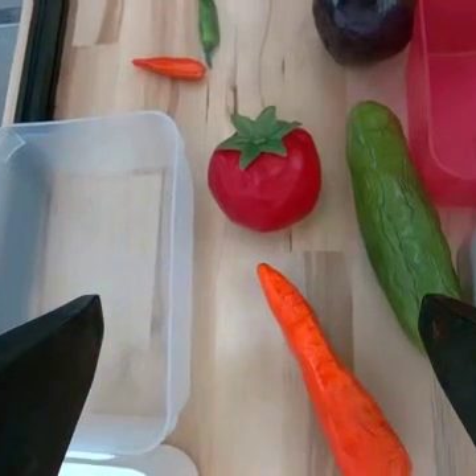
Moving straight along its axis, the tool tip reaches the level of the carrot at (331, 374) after 10 cm.
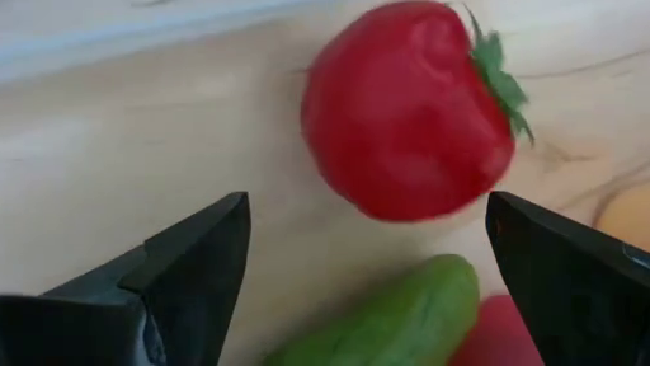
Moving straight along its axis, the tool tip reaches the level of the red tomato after 1 cm.
